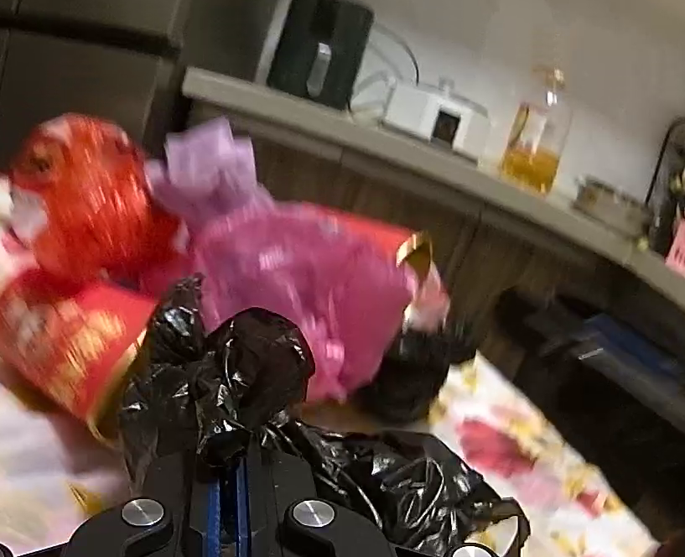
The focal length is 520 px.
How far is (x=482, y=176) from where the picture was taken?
3.108 ft

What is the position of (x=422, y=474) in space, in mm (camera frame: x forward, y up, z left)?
(136, -54, -25)

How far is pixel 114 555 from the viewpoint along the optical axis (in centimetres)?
6.4

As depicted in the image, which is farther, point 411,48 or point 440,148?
point 411,48

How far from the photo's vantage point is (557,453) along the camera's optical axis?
35.8 cm

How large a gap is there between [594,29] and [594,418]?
4.652 ft

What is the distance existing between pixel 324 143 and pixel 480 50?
759 mm

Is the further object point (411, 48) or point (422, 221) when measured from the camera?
point (411, 48)

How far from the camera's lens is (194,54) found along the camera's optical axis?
36.31 inches

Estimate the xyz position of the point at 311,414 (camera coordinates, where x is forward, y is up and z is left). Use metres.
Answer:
(0.277, -0.075, 0.016)

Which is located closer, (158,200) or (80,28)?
(158,200)

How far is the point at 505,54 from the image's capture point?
1.392 m

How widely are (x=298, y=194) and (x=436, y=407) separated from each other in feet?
2.326

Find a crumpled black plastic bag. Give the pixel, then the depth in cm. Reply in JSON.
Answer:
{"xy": [219, 375], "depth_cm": 12.1}

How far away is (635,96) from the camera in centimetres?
139.3

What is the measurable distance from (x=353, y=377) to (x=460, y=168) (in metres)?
0.775

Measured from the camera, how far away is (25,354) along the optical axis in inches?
7.15

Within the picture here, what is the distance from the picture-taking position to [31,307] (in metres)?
0.187

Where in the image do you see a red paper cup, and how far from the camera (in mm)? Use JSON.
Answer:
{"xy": [66, 332], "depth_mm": 181}
